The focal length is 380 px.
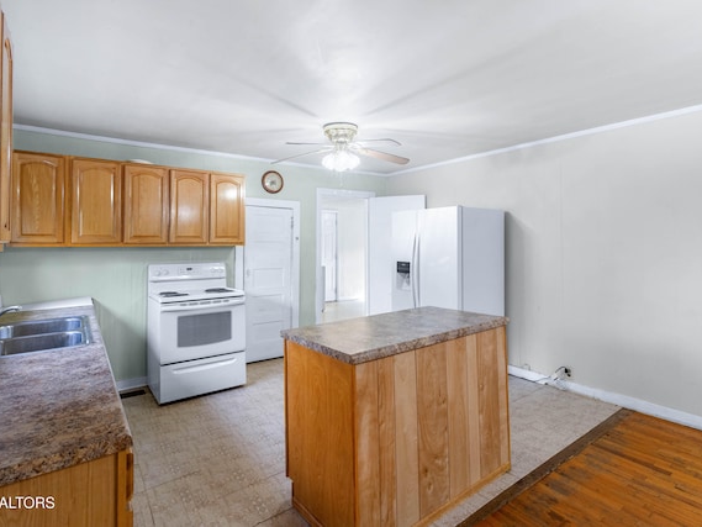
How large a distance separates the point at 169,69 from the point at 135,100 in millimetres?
625

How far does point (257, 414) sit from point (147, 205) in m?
2.06

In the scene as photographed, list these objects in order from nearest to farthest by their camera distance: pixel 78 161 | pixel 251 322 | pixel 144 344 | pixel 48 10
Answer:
pixel 48 10, pixel 78 161, pixel 144 344, pixel 251 322

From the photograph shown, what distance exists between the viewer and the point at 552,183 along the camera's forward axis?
3675 mm

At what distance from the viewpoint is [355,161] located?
9.14 ft

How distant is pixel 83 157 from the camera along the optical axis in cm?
313

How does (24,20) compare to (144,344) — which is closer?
(24,20)

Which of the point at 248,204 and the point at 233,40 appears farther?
the point at 248,204

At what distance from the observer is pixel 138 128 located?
3198 millimetres

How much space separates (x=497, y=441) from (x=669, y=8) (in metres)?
2.28

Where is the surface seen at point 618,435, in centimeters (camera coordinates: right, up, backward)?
(192, -123, -280)

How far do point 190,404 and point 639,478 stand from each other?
3217 mm

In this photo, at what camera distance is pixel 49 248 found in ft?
10.5

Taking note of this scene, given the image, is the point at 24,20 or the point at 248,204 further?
the point at 248,204

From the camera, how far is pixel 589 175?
342 cm

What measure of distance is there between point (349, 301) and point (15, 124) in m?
6.50

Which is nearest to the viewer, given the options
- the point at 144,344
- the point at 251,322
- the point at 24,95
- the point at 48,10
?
the point at 48,10

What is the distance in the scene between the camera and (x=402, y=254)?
4.08 metres

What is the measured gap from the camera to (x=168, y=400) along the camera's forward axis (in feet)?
10.5

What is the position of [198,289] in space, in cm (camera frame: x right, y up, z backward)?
(-159, -27, -390)

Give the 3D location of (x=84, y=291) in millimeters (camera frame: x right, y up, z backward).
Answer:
(-2416, -258, -3360)

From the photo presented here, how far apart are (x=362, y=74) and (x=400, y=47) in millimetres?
348

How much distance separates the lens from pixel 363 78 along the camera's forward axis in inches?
90.5
